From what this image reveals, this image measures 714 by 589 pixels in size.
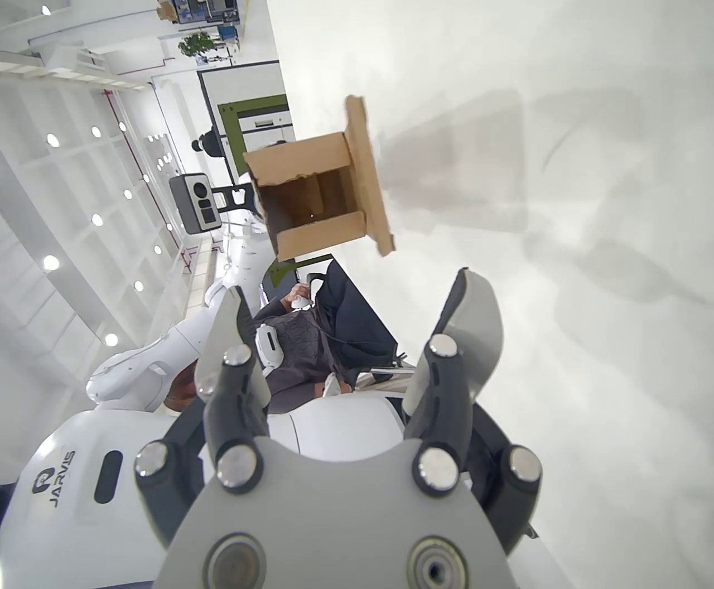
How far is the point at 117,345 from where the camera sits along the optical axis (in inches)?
201.68

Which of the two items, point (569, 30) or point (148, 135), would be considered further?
point (148, 135)

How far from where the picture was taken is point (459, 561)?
43 millimetres

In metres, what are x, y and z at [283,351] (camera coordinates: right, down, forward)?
(-0.238, 0.255, 0.978)

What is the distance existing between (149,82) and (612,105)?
322.77 inches

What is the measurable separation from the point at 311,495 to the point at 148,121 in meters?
8.591

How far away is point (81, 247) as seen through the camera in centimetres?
461.3

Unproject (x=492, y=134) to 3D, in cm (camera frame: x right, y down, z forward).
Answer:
(8.5, -8.6, 14.8)

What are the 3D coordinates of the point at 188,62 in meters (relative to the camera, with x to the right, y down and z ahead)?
(-3.389, -4.706, 5.383)

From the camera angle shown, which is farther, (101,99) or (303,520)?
(101,99)

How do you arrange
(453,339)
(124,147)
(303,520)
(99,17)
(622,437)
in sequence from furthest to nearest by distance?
(124,147) → (99,17) → (622,437) → (453,339) → (303,520)

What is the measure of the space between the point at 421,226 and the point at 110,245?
7088mm

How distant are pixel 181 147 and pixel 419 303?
7.740 m

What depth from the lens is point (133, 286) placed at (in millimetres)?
5624

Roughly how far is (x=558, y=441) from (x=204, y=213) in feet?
1.291

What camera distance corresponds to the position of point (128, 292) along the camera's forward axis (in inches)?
215.26

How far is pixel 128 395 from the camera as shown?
500mm

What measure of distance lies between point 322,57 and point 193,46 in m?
6.589

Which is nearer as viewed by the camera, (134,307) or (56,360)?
(56,360)

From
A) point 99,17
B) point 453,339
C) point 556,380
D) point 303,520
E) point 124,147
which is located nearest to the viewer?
point 303,520

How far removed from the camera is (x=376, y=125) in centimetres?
27.4

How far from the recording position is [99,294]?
4752mm

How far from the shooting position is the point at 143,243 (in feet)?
20.271
